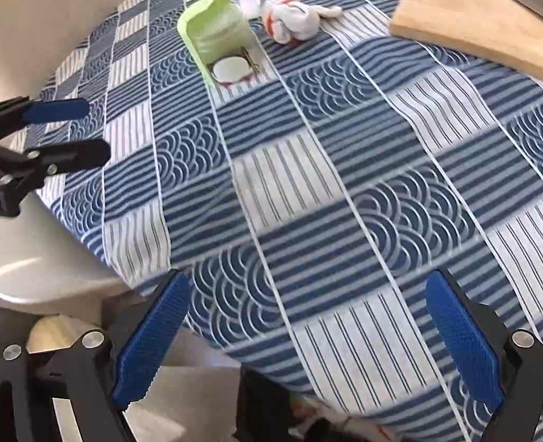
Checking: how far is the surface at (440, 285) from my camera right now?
about 0.10m

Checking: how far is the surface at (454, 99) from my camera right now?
about 0.23m

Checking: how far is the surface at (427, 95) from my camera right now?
about 0.24m

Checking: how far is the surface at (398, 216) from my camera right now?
about 0.22m

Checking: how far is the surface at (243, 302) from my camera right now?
about 0.23m

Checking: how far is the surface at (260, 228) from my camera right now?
about 0.25m

